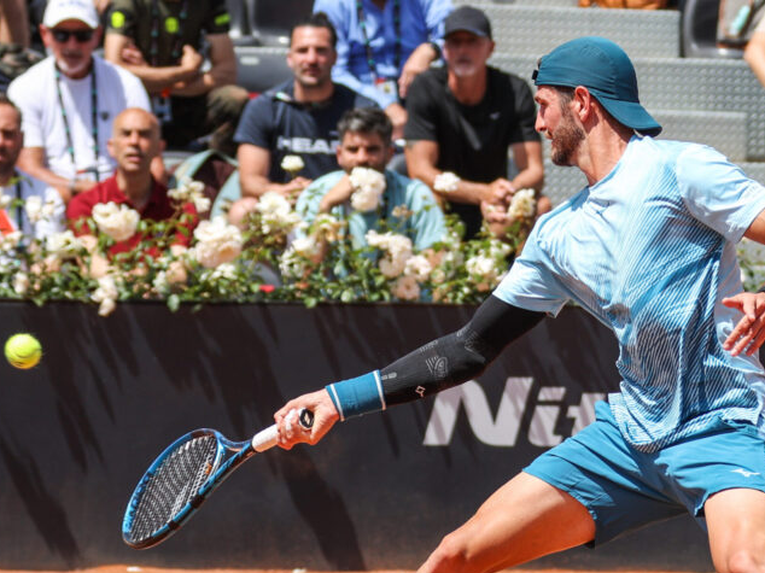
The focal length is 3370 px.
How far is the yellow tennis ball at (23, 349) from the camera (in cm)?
1690.6
